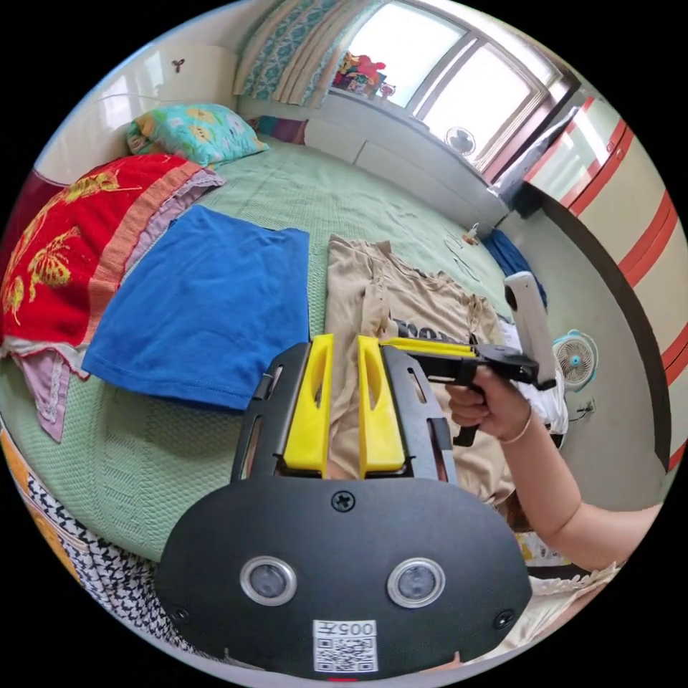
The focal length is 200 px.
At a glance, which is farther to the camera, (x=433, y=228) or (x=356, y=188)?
(x=433, y=228)

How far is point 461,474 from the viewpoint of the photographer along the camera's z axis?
410mm

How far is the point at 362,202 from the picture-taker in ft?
3.05

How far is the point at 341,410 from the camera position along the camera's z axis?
14.49 inches

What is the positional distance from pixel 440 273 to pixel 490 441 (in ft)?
2.25

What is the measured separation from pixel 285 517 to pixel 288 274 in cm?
43.4

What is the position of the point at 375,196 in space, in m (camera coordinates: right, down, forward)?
(0.182, -1.011, 1.095)

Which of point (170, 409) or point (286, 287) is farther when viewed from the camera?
point (286, 287)

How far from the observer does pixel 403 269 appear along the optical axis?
2.198ft

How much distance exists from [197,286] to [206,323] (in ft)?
0.28

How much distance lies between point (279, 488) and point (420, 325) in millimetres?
596

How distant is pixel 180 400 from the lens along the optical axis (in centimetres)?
20.6

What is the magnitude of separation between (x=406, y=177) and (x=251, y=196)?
1867mm

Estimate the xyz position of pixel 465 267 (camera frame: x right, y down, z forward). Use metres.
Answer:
(0.768, -0.544, 1.130)

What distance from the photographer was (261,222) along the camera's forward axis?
532mm

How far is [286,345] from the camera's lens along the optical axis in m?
0.32

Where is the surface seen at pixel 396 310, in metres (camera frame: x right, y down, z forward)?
(0.137, -0.114, 0.557)

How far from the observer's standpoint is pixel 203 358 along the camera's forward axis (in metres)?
0.24

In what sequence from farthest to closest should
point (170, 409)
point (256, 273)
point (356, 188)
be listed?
point (356, 188) > point (256, 273) > point (170, 409)

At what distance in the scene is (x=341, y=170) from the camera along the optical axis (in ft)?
3.89

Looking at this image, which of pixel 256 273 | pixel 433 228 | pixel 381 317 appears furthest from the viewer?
pixel 433 228

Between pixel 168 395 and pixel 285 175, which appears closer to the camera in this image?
pixel 168 395

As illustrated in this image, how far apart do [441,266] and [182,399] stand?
1104 mm
